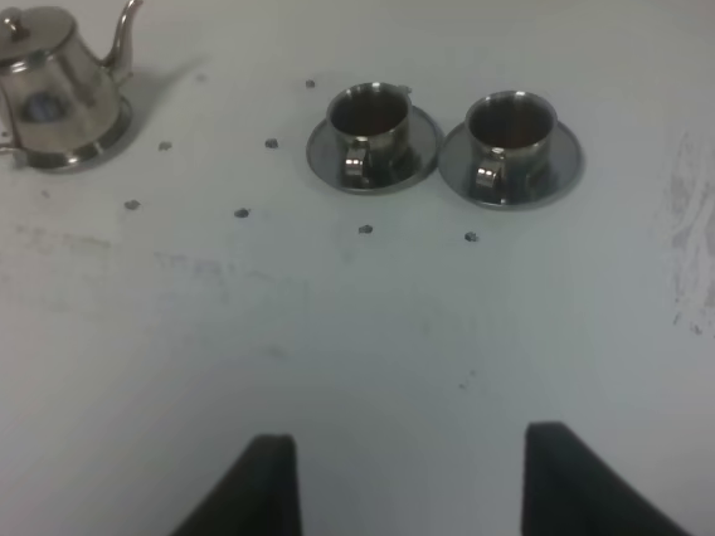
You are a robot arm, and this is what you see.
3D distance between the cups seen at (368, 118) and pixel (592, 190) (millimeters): 159
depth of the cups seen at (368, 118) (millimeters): 534
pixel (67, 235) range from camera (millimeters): 530
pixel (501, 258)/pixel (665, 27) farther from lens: pixel (665, 27)
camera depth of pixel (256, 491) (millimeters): 96
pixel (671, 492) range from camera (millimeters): 362
